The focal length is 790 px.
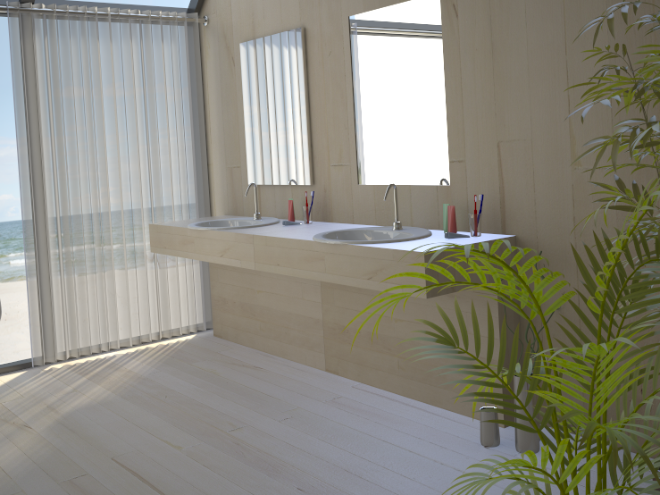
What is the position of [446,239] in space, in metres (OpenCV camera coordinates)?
(0.48, -0.03, 3.29)

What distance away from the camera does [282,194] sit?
4626mm

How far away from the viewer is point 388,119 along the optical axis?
12.5 feet

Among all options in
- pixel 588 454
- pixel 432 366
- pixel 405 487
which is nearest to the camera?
pixel 588 454

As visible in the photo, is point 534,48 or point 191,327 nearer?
point 534,48

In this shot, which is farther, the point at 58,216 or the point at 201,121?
the point at 201,121

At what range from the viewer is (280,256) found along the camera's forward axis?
375 centimetres

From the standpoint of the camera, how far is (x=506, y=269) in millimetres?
1649

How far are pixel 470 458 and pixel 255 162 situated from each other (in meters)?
2.38

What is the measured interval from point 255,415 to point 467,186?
1397mm

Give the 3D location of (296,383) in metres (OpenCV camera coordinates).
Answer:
(-0.17, 0.68, 4.08)

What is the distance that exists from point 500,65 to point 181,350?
2.69m

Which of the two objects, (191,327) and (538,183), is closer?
(538,183)

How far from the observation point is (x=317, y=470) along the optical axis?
3012 millimetres

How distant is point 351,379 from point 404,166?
113 cm

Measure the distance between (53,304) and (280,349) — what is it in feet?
4.48

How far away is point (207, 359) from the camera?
4.65 meters

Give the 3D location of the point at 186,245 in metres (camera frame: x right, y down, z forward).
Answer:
(-0.82, -0.01, 4.51)

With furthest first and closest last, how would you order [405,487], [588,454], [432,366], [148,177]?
[148,177], [432,366], [405,487], [588,454]

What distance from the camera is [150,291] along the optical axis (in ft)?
16.5

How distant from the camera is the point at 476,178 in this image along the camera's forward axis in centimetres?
342

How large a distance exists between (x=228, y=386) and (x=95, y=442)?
2.74ft

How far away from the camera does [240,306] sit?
4.90 m
